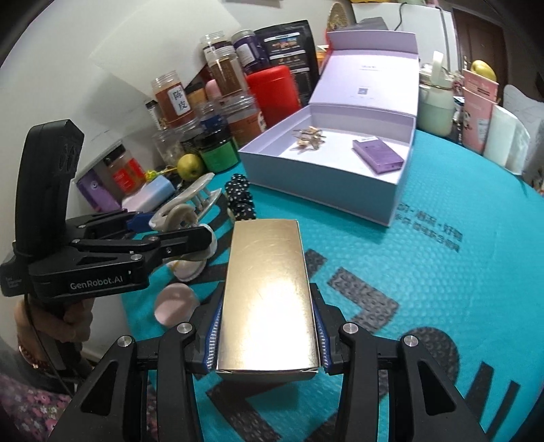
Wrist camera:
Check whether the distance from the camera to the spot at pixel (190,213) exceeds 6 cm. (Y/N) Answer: Y.
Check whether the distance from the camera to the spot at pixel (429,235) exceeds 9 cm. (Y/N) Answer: Y.
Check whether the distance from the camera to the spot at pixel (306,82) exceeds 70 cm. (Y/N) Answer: N.
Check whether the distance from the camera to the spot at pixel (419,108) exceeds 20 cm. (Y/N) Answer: Y.
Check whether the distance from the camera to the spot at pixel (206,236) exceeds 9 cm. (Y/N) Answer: Y.
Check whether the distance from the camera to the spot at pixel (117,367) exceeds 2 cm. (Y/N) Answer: Y.
